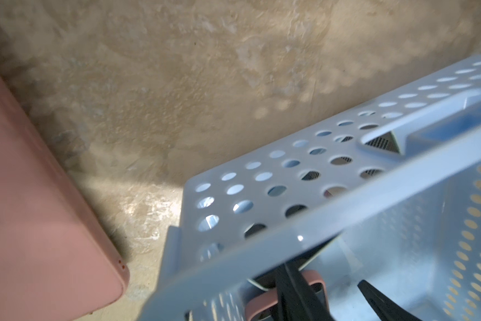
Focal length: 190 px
Question: how far sideways is the pink case @ <55, 272> from the tool tip
Measure in m.
Answer: 0.099 m to the left

